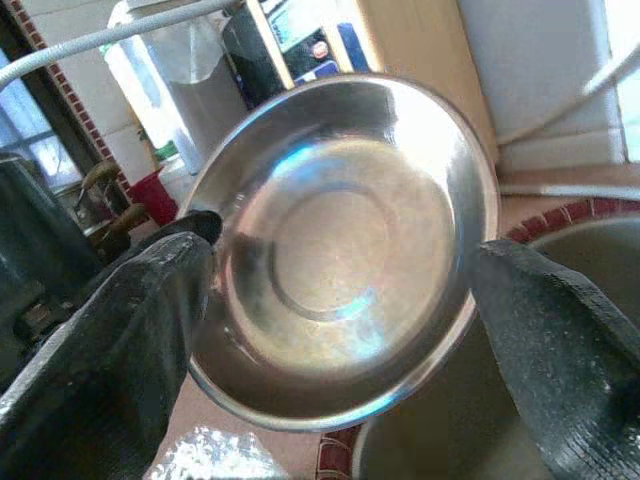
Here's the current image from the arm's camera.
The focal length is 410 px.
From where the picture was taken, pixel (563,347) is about 6.7 cm away.
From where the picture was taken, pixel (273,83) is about 45.8 cm away.
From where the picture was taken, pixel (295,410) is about 16.3 cm away.
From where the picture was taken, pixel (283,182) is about 23.7 cm away.
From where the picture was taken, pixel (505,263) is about 8.4 cm away.
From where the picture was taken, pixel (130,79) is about 51.1 cm away.
